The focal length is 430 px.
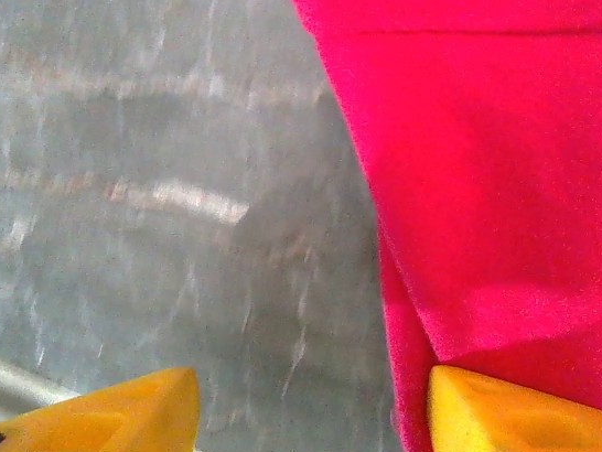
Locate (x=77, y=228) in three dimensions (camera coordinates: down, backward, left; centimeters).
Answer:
(0.1, -10.8, 5.6)

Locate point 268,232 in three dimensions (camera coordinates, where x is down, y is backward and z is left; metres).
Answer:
(0.001, -0.095, 0.007)

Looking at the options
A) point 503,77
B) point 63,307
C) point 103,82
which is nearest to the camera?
point 503,77

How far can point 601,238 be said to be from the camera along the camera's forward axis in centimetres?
7.5

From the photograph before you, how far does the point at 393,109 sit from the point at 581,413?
0.197 ft

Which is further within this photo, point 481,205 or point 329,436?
point 329,436

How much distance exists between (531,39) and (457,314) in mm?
51

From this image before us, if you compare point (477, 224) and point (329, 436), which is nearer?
point (477, 224)

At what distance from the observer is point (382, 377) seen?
3.88 inches

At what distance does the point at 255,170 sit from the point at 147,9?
39 millimetres

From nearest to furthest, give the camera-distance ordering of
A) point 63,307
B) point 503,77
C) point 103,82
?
point 503,77 → point 103,82 → point 63,307

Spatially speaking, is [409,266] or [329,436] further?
[329,436]

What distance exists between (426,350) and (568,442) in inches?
1.12

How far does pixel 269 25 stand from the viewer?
0.267ft

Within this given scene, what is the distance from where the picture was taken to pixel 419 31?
75mm

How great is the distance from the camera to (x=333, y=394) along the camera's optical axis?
10.3cm

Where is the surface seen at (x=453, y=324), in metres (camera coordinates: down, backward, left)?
(0.020, -0.084, -0.030)

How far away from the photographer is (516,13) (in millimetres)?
70

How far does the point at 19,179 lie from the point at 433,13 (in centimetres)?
10.2

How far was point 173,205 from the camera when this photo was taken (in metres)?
0.099

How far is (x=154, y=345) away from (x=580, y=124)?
0.352 ft

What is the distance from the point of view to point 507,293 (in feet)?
0.266

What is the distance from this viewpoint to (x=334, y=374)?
10.2 centimetres
